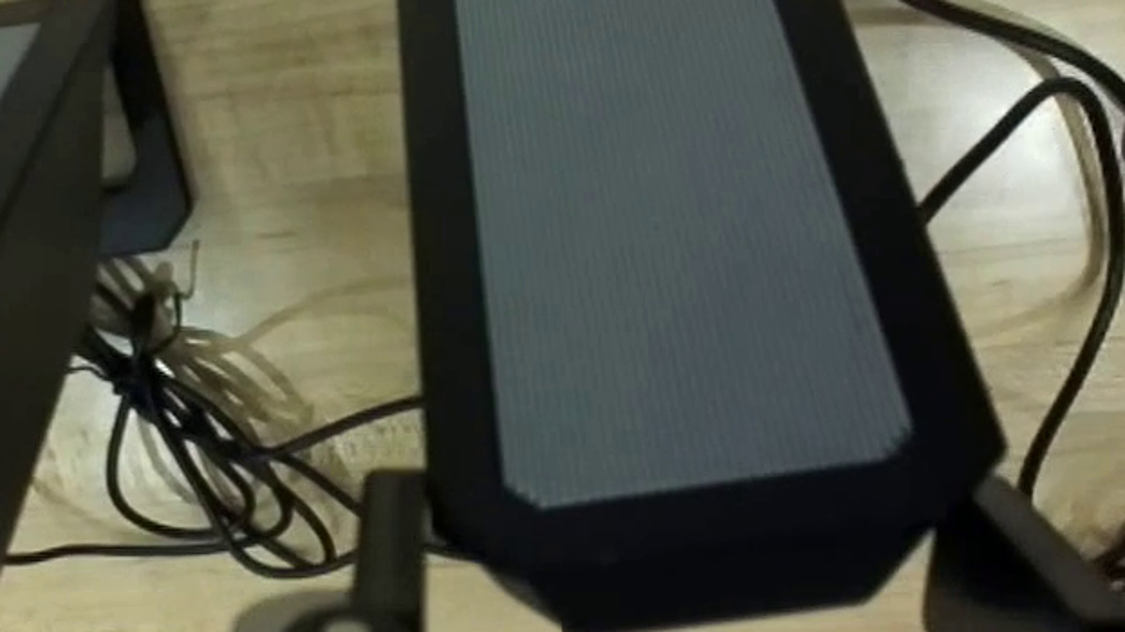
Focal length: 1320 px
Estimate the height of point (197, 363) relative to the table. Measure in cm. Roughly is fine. about 0 centimeters
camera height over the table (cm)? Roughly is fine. about 30 centimeters
